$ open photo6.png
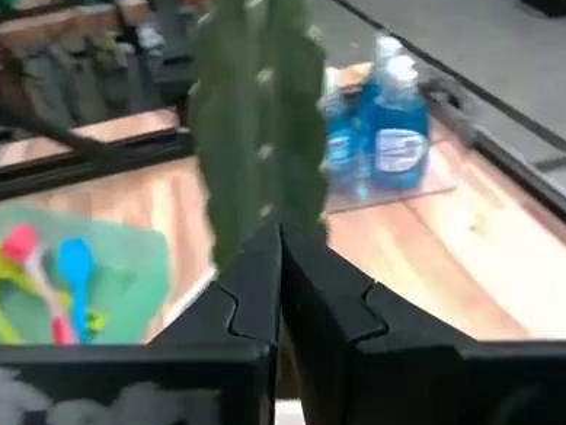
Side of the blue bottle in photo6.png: right.
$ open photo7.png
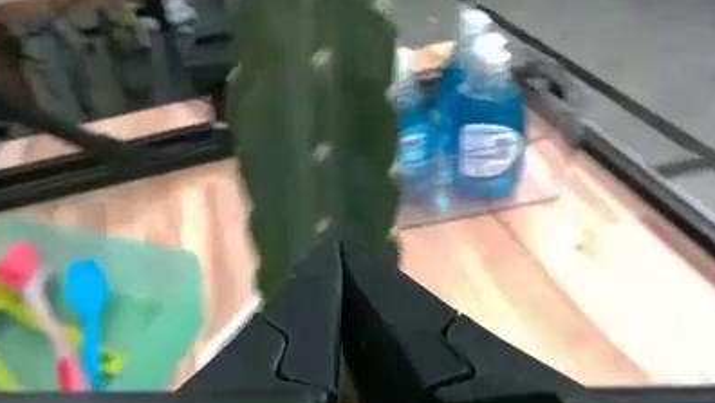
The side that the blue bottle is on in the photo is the right.
